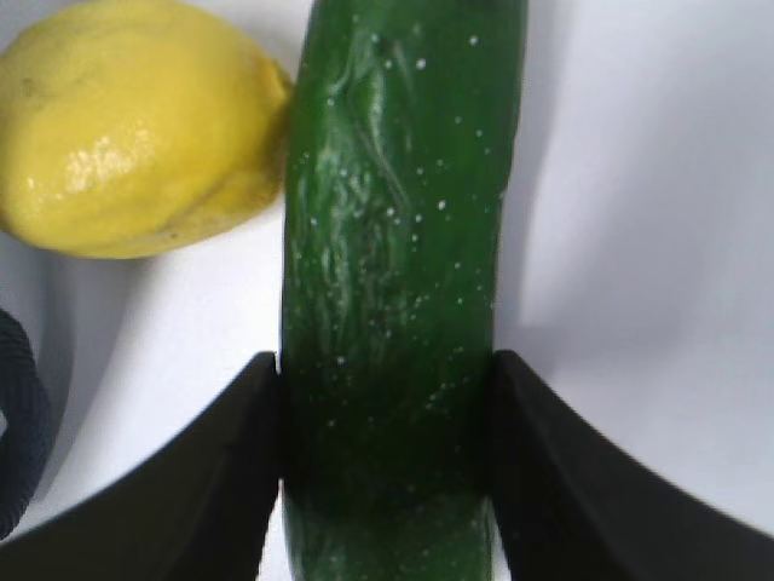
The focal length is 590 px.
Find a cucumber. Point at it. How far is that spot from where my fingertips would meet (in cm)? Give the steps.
Where the fingertips would meet: pixel (384, 393), depth ≈ 12.1 cm
Cucumber: pixel (393, 242), depth ≈ 9.8 cm
Forward = object depth − fingertip depth = 9.8 − 12.1 = -2.3 cm
Right of the fingertips ≈ 0.2 cm
Down from the fingertips ≈ -3.0 cm
Total distance = √(forward² + right² + down²) = √((-2.3)² + 0.2² + (-3.0)²) = 3.8 cm
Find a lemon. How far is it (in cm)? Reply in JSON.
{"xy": [134, 127], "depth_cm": 11.1}
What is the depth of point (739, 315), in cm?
13.1
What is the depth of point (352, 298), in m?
0.100
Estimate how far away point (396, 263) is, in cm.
9.8
